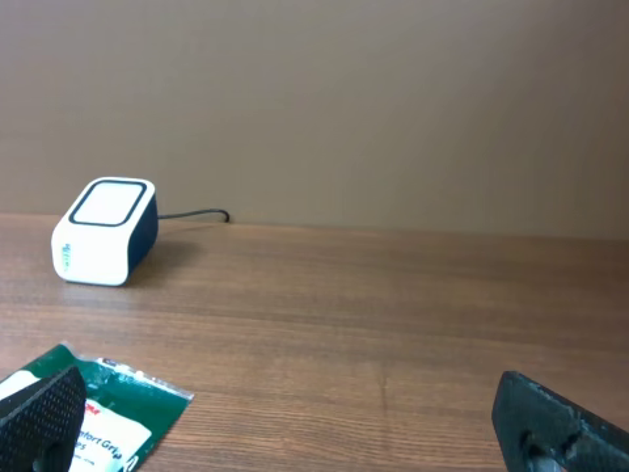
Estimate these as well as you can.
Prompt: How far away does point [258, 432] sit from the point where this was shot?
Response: 11.9in.

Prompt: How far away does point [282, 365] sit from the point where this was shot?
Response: 14.5in.

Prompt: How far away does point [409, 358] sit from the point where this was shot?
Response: 15.2in.

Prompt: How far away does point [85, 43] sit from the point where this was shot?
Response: 20.7in.

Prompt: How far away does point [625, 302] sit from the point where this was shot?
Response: 19.4in.

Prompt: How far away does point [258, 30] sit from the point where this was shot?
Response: 20.6in.

